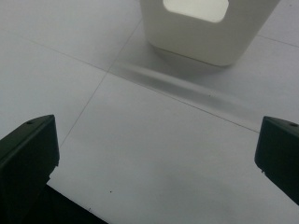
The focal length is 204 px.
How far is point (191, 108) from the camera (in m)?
0.171
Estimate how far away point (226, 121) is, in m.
0.164
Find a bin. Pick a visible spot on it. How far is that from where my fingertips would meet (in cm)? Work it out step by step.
Where the fingertips would meet: at (152, 123), depth ≈ 11.2 cm
Bin: at (201, 42), depth ≈ 15.6 cm
Forward = object depth - fingertip depth = 15.6 - 11.2 = 4.4 cm
Right of the fingertips ≈ 4.1 cm
Down from the fingertips ≈ -6.0 cm
Total distance = √(forward² + right² + down²) = √(4.4² + 4.1² + (-6.0)²) = 8.5 cm
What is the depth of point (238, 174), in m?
0.149
